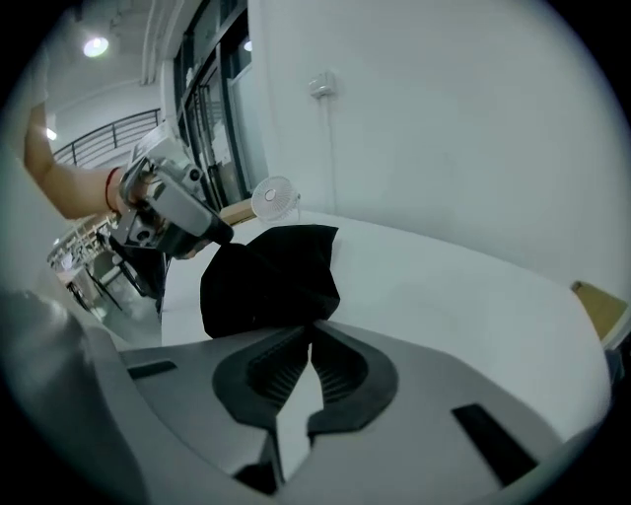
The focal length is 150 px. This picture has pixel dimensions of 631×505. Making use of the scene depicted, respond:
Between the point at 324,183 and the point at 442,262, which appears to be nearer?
the point at 442,262

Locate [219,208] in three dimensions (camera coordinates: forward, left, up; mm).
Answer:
(2292, 1632, 691)

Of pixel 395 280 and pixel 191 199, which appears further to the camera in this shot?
pixel 395 280

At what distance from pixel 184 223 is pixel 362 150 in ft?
1.746

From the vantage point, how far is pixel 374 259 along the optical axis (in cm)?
30.6

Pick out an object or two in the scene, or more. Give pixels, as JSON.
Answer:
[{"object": "bag", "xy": [266, 277]}]

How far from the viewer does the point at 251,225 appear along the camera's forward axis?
1.990 feet

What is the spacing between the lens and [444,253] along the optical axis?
281 millimetres

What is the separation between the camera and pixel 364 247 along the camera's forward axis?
35.6cm

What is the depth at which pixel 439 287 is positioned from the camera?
0.210 m

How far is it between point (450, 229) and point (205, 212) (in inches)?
23.28

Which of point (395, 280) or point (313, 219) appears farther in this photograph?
point (313, 219)

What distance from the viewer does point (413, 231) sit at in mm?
454

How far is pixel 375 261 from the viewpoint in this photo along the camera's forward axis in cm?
30.0

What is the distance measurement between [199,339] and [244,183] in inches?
68.29

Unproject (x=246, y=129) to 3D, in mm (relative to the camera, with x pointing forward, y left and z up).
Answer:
(1161, 652, 1165)

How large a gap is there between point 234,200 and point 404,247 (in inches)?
87.29

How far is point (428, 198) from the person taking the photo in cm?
38.1
